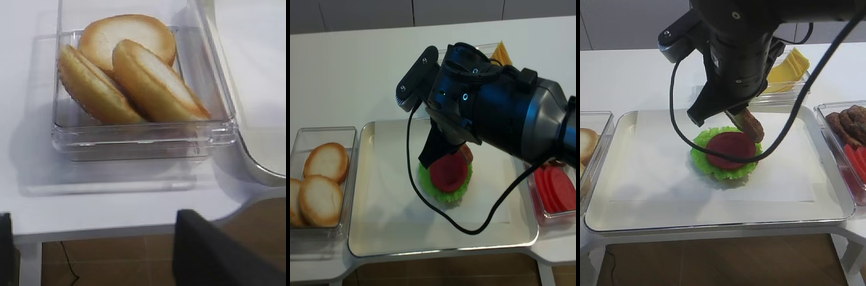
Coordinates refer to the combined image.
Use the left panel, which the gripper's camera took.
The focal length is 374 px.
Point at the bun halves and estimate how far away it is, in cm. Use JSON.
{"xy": [126, 69], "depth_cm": 28.7}
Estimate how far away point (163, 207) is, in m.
0.296
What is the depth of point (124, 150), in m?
0.308
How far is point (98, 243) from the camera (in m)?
1.135
